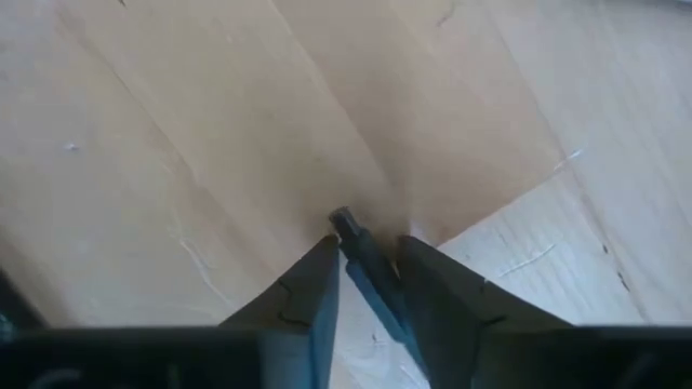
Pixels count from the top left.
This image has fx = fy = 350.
> Could you estimate how far the dark pen at (348, 235) is from the camera, in cm? Answer in JSON.
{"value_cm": 9.7}
> Can you tell how far the spot at pixel (393, 363) is from the camera, in cm? Answer in JSON.
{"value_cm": 10.9}
> the depth at the spot at pixel (509, 175), in cm? Answer in JSON.
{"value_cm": 9.6}
> Distance between the spot at pixel (562, 109) and the spot at pixel (393, 363) please
Report lengths in cm. Answer in JSON.
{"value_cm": 8.7}
> Need depth of the spot at pixel (314, 210) from the camera. Report lengths in cm. Answer in JSON.
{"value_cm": 9.6}
